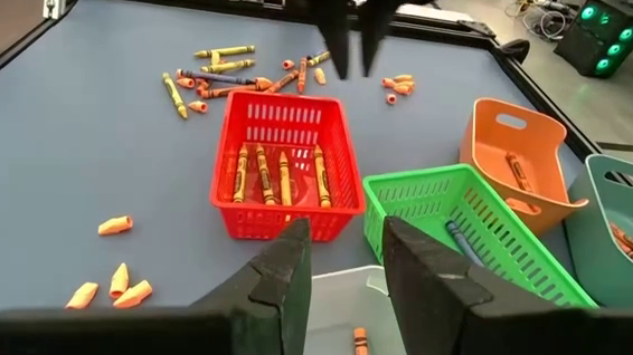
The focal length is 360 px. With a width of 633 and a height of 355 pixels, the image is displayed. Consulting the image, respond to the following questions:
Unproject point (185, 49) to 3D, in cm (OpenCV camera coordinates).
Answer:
(-19.0, -18.5, 52.1)

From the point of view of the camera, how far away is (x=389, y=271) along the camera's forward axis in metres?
0.10

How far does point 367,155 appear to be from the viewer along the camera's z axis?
408 mm

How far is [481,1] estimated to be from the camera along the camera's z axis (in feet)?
14.48

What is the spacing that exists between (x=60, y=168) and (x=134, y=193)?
7.6 centimetres

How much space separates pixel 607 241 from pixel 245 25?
0.57 meters

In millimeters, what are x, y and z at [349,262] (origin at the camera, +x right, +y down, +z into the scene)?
(27, 71, 300)

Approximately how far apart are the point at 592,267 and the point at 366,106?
297mm

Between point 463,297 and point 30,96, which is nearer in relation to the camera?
point 463,297

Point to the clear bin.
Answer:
(346, 325)

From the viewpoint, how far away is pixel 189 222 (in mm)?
304

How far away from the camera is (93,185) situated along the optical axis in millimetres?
315

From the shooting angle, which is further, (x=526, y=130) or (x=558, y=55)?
(x=558, y=55)

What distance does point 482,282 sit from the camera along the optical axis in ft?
0.22

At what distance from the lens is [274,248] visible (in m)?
0.08

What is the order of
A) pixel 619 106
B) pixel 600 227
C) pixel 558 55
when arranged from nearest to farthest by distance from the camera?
pixel 600 227, pixel 619 106, pixel 558 55

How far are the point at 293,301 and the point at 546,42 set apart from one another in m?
4.61

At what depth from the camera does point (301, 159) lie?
0.38 metres
